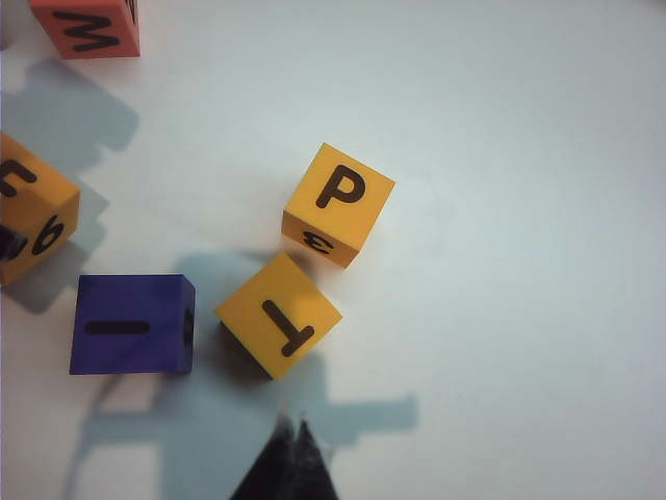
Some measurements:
To line the hand up with the red-orange block at (84, 28), how far left or right, and how far up or down?
left: 6.2 in; up: 1.7 in
Side of the purple block at (135, 320) with respect to the end effector: left or right?
left
Within 1.4 in, is the end effector aimed at the yellow block at (278, 315)? True or false?
false
Give the depth of the yellow block at (278, 315) relative to the camera.
10.1 in
